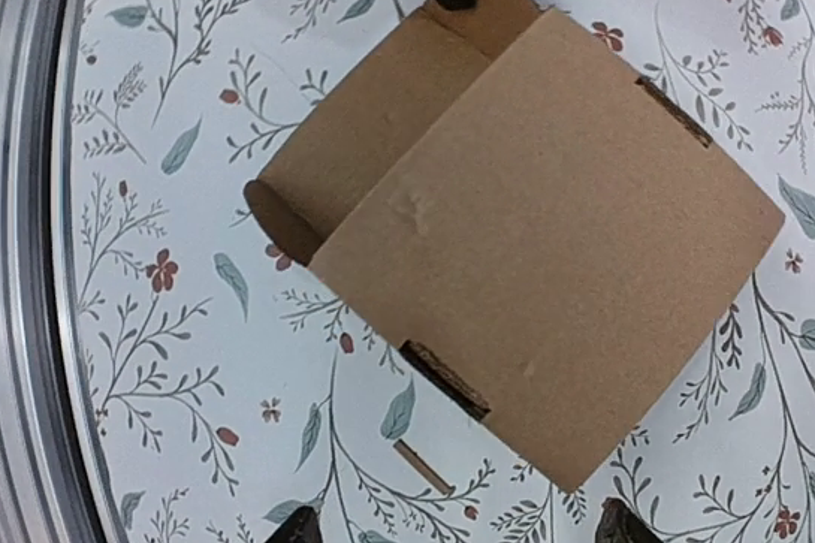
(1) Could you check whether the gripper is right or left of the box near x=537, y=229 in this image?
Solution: left
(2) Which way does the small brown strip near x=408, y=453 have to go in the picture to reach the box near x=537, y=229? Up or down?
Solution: up
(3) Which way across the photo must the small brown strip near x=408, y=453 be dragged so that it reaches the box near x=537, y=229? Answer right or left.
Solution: right
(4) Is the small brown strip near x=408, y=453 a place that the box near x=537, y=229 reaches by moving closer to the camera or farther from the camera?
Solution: farther
